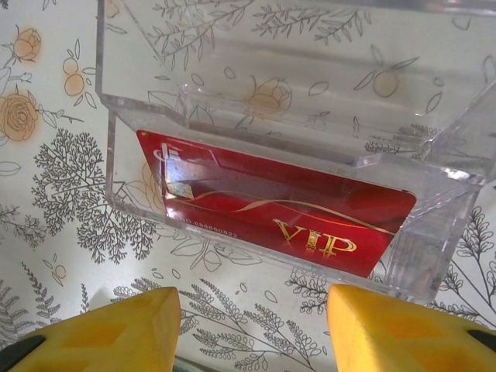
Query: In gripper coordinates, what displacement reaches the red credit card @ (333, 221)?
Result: 2.4 cm to the right, 2.4 cm up, 0.8 cm forward.
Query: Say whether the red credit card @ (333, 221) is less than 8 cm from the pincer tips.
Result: Yes.
